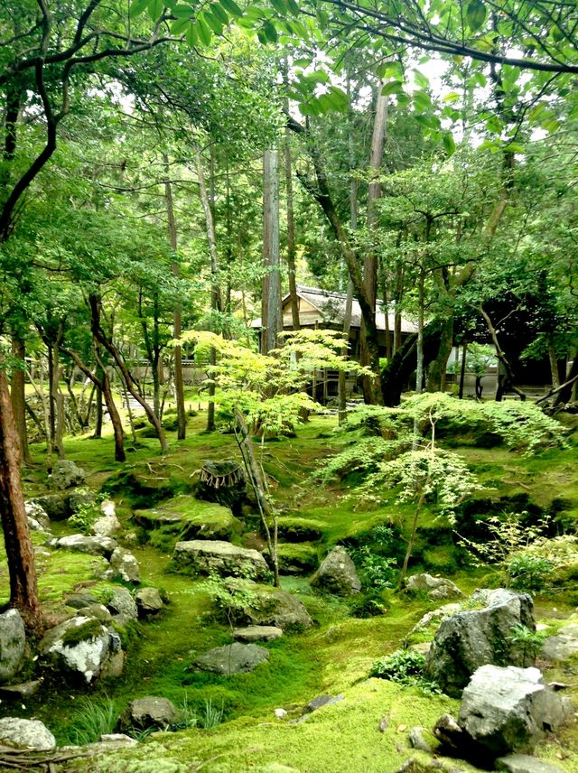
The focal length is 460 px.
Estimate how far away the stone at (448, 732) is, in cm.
214.8
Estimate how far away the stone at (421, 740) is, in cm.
219.9
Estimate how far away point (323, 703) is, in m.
3.229
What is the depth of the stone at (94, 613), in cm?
459.6
